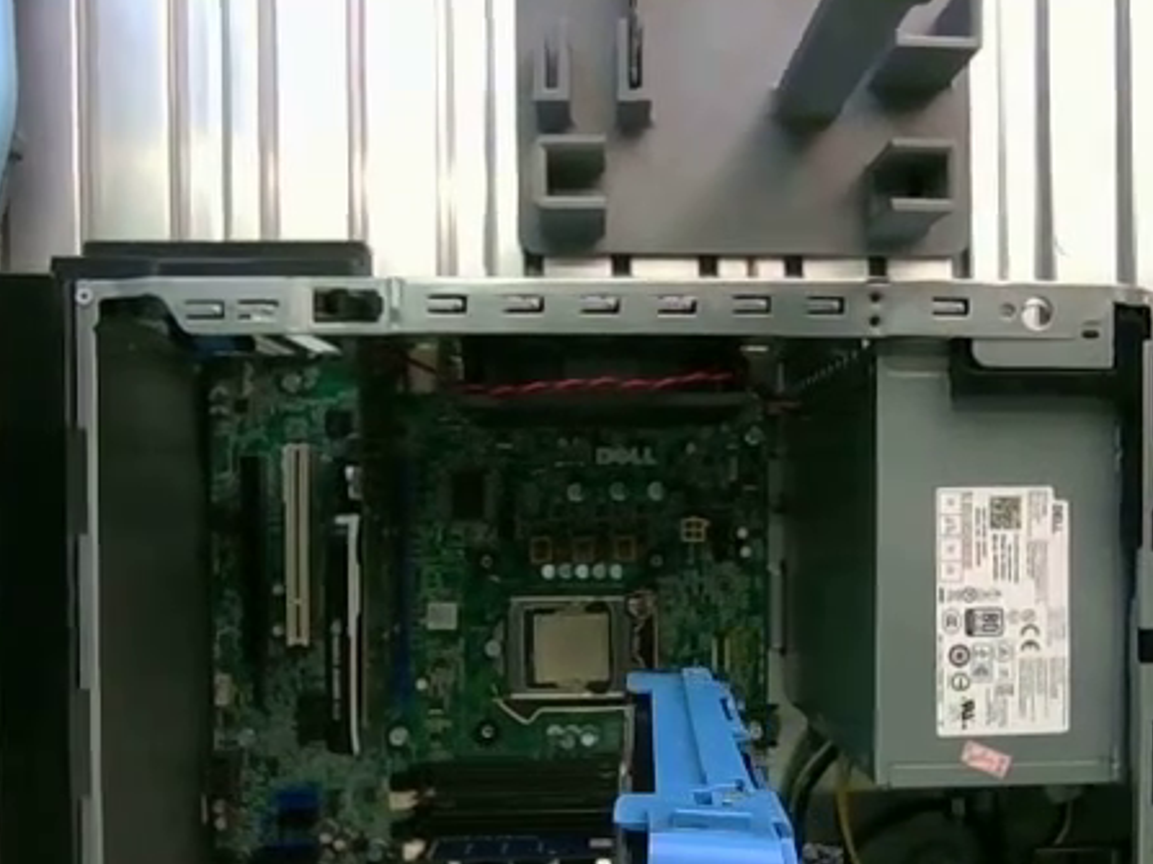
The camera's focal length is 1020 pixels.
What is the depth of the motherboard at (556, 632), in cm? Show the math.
True span ~ 24.1 cm
Edges: (214, 636), (766, 631)
Span in pixels = sqrt((766 - 214)**2 + (636 - 631)**2) = 552 px
Distance from the camera = focal length * true span / span in pixels = 1020 * 24.1 / 552 = 44.5 cm
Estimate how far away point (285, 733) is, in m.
0.443
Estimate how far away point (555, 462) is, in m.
0.449
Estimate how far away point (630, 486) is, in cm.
45.1
